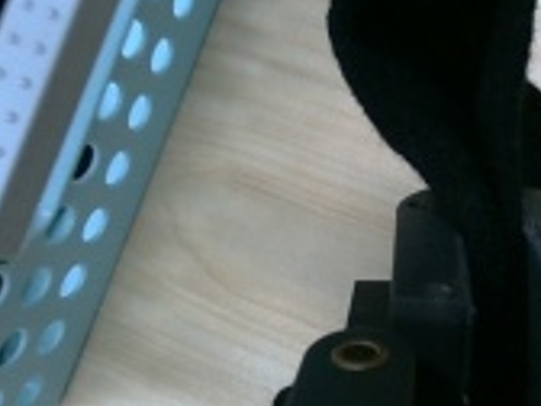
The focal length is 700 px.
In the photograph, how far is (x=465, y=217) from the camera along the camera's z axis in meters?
0.090

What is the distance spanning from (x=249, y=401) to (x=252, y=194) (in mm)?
56

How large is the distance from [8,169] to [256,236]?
3.33 inches

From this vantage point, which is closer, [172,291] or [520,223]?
[520,223]

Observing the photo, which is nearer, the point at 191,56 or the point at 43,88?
the point at 43,88

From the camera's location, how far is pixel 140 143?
19.0cm

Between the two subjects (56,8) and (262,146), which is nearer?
(56,8)

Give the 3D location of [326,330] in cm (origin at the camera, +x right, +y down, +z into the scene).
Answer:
(1.6, 3.4, 19.0)

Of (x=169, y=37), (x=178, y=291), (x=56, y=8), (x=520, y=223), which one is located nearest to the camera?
(x=520, y=223)

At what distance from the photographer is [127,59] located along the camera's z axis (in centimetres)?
16.8

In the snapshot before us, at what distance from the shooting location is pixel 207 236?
0.660ft

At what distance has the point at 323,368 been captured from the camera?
0.230 ft

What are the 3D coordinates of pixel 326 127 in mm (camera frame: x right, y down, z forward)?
(16, -21, 193)

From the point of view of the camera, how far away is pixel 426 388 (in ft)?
0.249

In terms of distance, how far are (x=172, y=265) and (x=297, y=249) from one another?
0.117ft

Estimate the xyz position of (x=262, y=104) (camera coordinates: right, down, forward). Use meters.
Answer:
(-0.001, -0.027, 0.198)

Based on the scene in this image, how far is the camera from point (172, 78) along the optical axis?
192 millimetres

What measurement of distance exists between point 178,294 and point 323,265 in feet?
0.136

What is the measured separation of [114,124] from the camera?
174 mm

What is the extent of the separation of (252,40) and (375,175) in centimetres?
5.1

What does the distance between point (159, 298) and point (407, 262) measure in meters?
0.130

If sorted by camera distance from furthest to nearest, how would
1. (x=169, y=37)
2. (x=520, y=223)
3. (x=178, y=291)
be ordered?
1. (x=178, y=291)
2. (x=169, y=37)
3. (x=520, y=223)

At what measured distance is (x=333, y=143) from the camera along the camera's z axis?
0.630 ft
